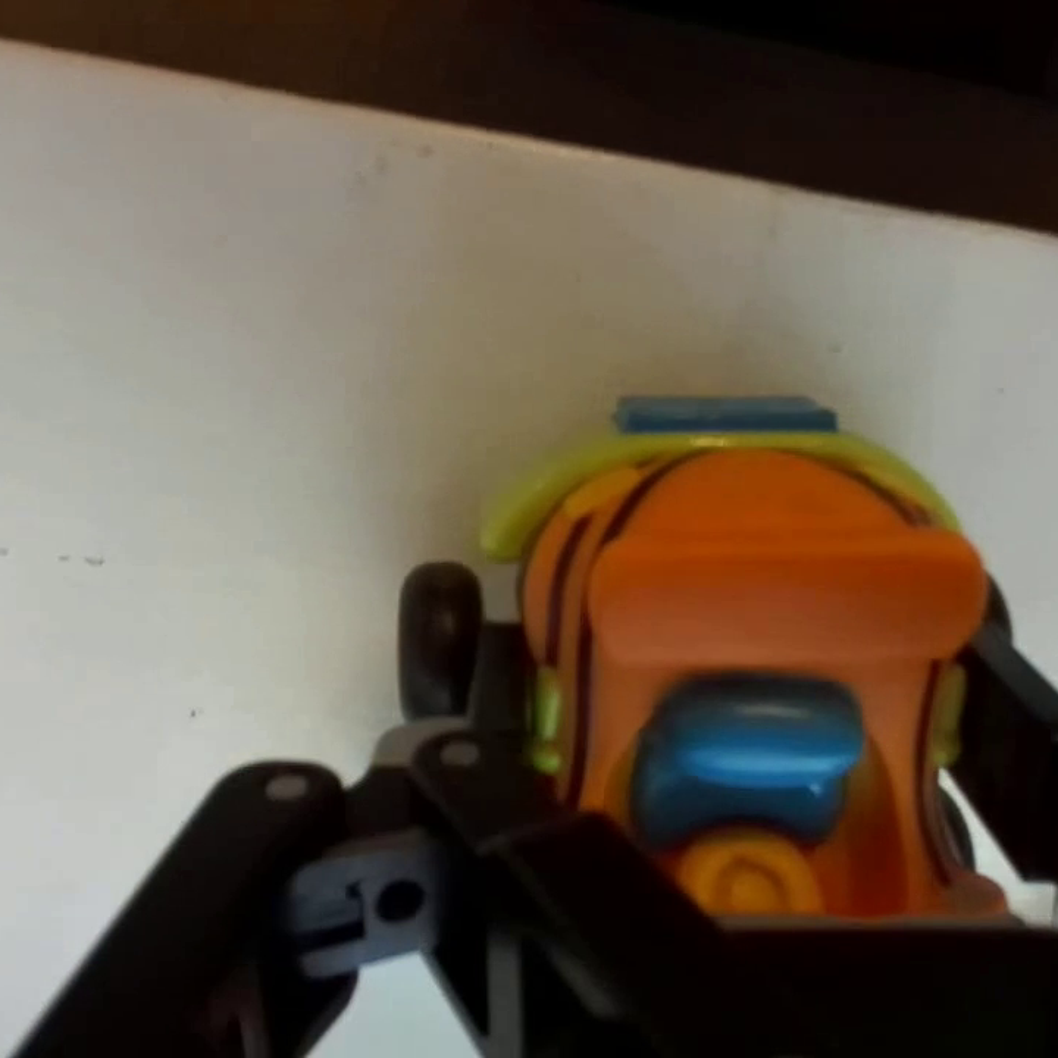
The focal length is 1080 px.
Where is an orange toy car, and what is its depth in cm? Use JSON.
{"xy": [719, 678], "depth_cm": 13.6}
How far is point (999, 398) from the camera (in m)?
0.191
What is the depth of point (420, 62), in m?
0.865
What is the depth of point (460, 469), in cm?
18.6
